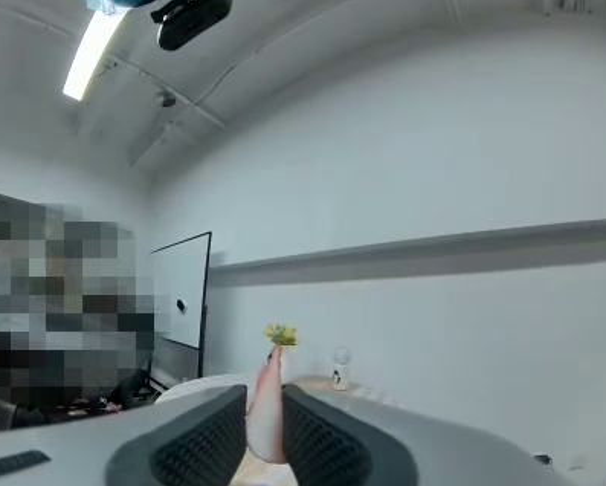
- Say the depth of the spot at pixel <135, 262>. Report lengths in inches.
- Around 109.4 in.
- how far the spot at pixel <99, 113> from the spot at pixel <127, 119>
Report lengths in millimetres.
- Best guess: 373 mm.
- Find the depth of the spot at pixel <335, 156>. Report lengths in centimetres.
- It's about 154.9 cm away.
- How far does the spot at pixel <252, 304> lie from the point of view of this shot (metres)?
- 1.730 m from the camera.
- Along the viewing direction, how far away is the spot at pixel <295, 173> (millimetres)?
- Approximately 1686 mm.
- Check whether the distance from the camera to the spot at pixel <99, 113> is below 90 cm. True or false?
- false
